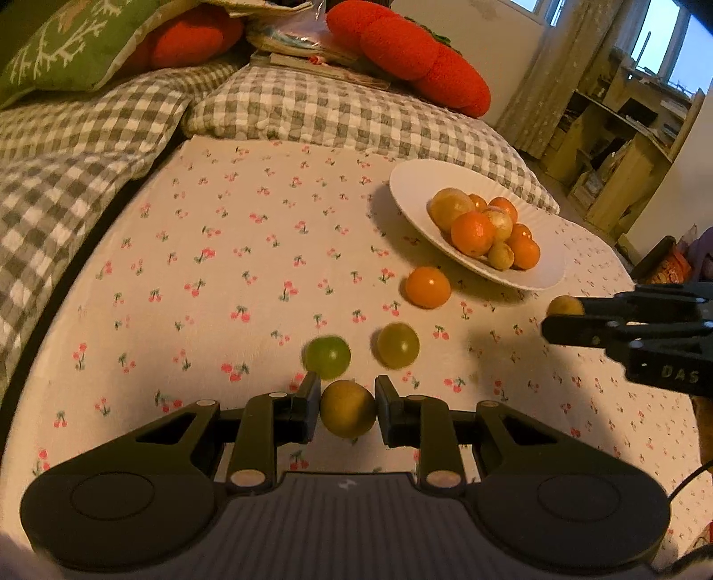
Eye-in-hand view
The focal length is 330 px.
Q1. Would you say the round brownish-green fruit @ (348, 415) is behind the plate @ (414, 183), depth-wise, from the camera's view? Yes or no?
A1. no

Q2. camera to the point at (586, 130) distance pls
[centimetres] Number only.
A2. 160.9

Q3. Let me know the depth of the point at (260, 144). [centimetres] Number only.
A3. 36.7

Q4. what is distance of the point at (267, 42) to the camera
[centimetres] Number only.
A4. 46.3

